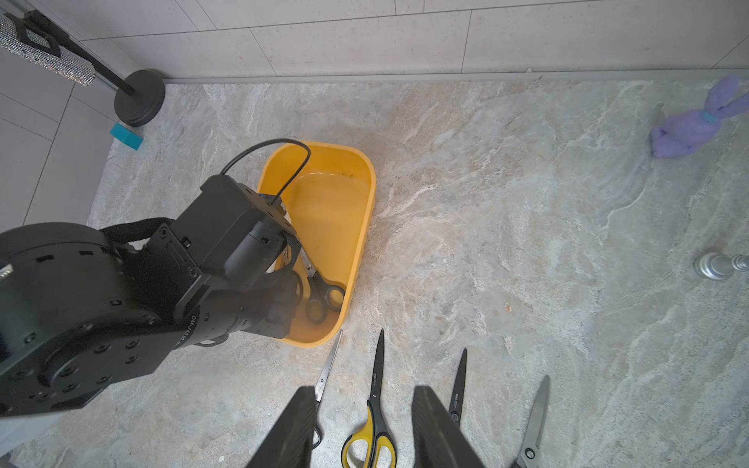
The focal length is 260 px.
**Question:** Is the gripper going to be short of the silver-bladed scissors at pixel column 331, row 356 even after moving 0.1 meters in the direction it points?
**Answer:** Yes

**Question:** Relative to my fingertips, how far to the side is the silver-bladed scissors at pixel column 331, row 356?
**Answer:** Left by 0.047 meters

